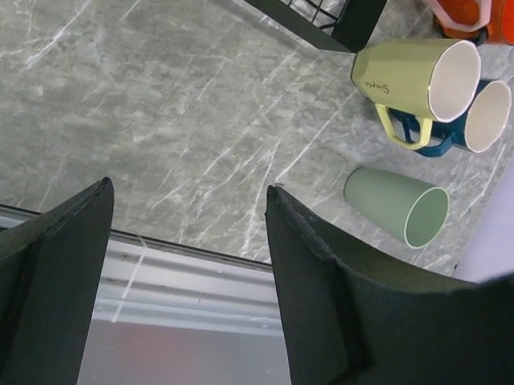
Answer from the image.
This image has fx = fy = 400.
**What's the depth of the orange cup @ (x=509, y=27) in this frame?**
About 46.5 centimeters.

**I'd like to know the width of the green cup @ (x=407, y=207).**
About 7.0 centimeters.

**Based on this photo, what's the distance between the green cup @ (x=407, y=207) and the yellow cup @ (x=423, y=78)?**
About 14.6 centimeters.

